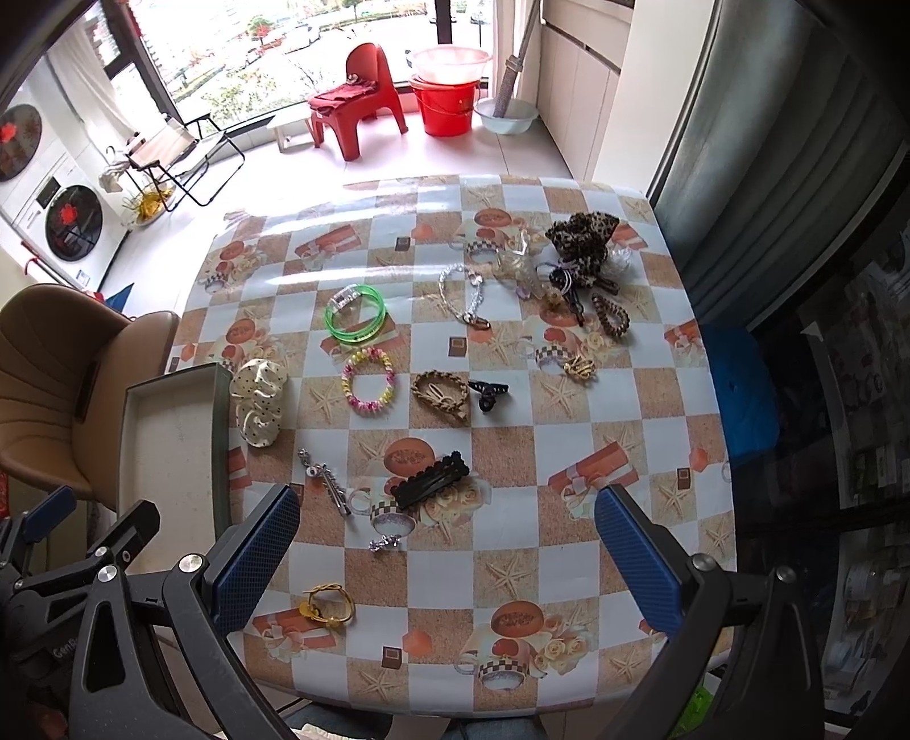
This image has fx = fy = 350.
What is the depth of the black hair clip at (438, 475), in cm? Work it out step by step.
True span ≈ 7.9 cm
Edge pixels: (395, 501), (463, 462)
Span in pixels = √((463 − 395)² + (501 − 462)²) = 78 px
Distance from the camera = focal length × true span ÷ span in pixels = 350 × 7.9 ÷ 78 = 35.4 cm
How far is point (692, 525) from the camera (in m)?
0.306
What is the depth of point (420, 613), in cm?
29.8
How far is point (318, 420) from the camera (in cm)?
37.5
